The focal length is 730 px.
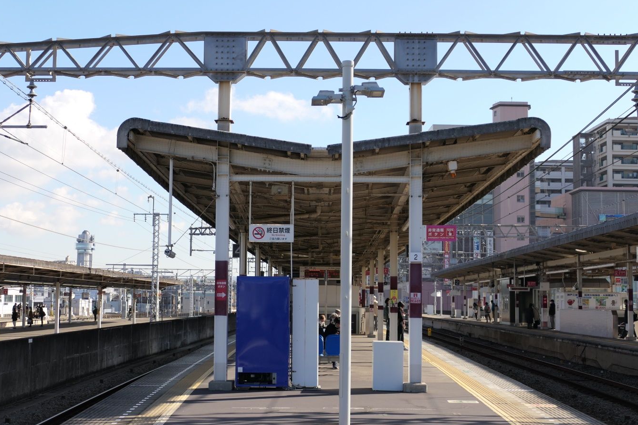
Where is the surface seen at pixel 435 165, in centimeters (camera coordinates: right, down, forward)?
(240, -97, 1495)

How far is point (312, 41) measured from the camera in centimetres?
1683

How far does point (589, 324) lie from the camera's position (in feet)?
99.7

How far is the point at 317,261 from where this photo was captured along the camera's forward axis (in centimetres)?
4468

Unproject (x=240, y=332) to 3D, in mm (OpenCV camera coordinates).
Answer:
(-1448, 2203, 13380)

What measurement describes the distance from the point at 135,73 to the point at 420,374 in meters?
9.67

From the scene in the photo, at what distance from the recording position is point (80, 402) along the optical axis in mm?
14628

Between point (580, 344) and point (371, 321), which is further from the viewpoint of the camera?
point (371, 321)

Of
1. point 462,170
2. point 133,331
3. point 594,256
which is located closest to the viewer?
point 462,170

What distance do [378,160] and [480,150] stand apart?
200 centimetres

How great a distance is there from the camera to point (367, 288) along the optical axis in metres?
54.3

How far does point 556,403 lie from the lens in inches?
480

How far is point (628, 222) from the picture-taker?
76.0 ft

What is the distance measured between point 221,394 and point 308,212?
9.24 meters

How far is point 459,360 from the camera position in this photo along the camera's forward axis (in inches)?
805

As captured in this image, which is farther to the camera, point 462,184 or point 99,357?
point 99,357

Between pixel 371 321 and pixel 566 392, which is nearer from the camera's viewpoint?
pixel 566 392

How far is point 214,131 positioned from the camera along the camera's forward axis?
13.5 metres

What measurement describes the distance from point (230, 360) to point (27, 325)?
37.7 metres

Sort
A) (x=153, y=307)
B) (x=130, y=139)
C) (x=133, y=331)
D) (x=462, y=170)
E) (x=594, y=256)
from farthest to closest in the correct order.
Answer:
(x=153, y=307)
(x=594, y=256)
(x=133, y=331)
(x=462, y=170)
(x=130, y=139)

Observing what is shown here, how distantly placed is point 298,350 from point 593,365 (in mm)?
14387

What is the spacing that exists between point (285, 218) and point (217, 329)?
913 cm

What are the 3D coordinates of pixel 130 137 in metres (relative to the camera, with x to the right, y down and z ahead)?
(-3.44, -1.37, 13.32)
